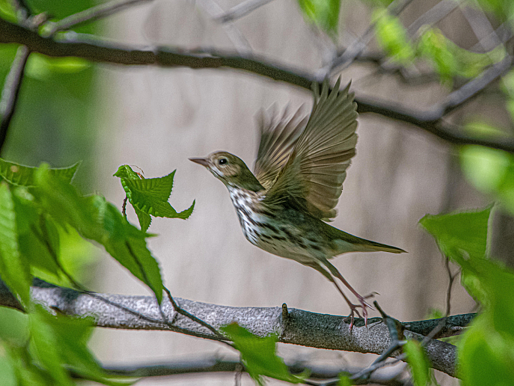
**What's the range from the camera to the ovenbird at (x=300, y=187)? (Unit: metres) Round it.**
0.52

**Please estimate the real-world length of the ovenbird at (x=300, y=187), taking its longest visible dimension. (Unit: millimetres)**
156

